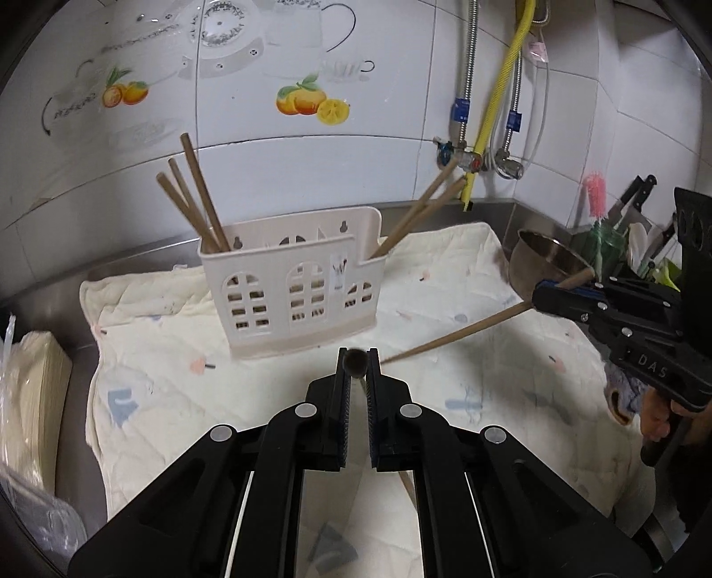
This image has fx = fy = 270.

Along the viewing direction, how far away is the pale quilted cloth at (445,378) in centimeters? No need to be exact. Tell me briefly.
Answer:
29 centimeters or so.
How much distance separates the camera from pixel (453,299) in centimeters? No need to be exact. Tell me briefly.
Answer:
Estimated at 42 centimeters.
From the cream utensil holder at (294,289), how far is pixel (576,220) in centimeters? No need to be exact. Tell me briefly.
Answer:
I'd say 61 centimeters.
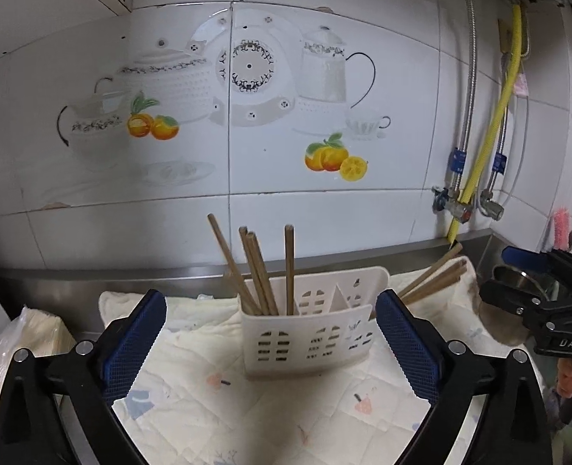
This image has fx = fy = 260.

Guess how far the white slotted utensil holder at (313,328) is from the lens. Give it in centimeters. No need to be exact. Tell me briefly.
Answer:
That's 28 centimeters.
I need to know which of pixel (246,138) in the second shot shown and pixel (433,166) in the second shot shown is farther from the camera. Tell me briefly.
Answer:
I'd go with pixel (433,166) in the second shot shown.
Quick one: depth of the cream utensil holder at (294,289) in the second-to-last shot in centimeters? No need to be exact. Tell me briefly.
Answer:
Its depth is about 27 centimeters.
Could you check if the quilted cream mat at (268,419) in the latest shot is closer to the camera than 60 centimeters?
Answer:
yes
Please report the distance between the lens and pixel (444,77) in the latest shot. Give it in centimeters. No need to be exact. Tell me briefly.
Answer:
Close to 32 centimeters.
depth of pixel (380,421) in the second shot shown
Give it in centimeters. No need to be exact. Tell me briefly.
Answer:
Estimated at 27 centimeters.
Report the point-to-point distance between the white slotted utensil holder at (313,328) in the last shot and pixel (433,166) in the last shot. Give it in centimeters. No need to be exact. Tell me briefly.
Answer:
Approximately 34 centimeters.
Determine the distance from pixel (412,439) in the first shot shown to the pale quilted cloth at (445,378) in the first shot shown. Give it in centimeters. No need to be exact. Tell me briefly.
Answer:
Straight line: 25 centimeters.
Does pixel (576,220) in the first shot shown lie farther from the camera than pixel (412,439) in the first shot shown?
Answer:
yes
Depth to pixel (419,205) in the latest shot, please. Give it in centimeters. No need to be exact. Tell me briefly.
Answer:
About 43 centimeters.
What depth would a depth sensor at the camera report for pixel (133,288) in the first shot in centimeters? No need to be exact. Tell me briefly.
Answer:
Pixel (133,288) in the first shot sits about 25 centimeters away.
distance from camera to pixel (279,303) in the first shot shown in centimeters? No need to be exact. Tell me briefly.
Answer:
The camera is 27 centimeters from pixel (279,303) in the first shot shown.
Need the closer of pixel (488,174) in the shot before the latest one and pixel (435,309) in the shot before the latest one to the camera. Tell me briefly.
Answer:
Pixel (435,309) in the shot before the latest one is closest.
